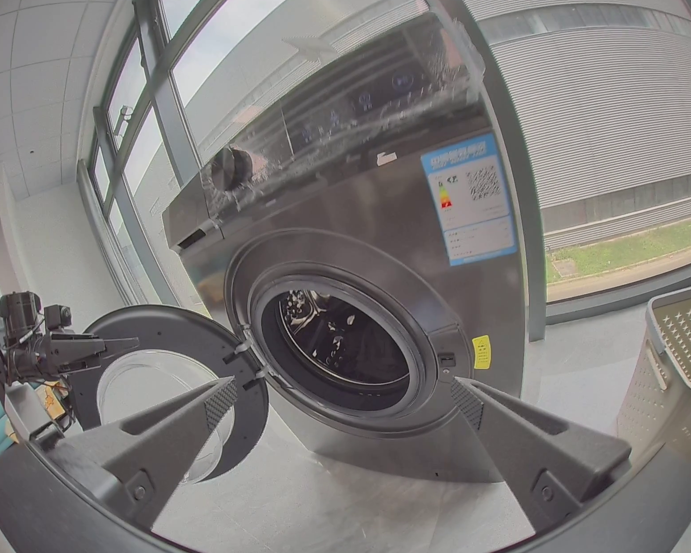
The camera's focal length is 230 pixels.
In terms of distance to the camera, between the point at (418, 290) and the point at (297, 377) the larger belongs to the point at (297, 377).
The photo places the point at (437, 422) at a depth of 0.342 m.
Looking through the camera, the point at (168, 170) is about 1.313 m away.
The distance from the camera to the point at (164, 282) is 2.098 m.
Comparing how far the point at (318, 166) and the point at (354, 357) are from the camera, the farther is the point at (354, 357).
